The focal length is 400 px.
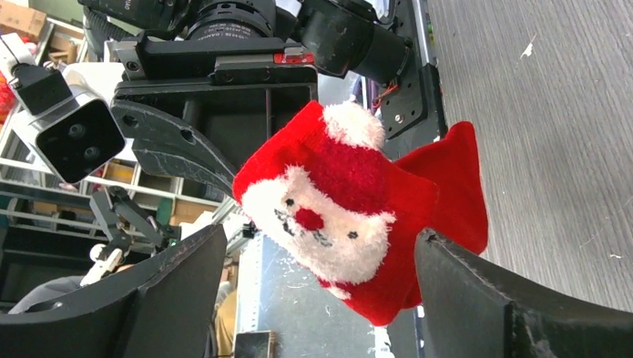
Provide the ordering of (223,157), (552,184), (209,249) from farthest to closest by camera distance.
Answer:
(552,184) > (223,157) > (209,249)

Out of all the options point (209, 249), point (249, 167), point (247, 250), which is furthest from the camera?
point (247, 250)

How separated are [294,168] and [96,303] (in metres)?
0.09

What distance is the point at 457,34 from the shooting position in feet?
1.42

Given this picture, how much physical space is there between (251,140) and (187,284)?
9.8cm

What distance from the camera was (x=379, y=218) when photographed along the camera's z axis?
14.3 cm

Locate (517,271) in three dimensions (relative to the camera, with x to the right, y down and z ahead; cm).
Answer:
(15.9, 7.3, 30.6)

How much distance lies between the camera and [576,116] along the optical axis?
11.58 inches

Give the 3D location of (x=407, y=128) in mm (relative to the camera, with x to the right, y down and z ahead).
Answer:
(107, -59, 461)

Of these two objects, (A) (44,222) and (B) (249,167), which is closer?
(B) (249,167)

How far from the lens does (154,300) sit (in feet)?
0.29

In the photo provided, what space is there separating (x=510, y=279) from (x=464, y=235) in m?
0.10

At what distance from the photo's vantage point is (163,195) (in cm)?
363.2

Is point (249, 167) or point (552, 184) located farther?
point (552, 184)

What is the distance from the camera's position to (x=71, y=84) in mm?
214

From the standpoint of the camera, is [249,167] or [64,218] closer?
[249,167]

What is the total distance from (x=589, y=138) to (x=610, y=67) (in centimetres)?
5.3

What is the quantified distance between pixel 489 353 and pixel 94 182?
3.91 m

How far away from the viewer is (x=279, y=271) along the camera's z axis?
0.68m

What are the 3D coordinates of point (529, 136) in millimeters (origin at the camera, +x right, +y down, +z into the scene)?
(178, -36, 324)

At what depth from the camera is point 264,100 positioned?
0.20m

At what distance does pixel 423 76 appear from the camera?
45.7 cm

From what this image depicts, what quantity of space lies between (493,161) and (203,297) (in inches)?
12.04
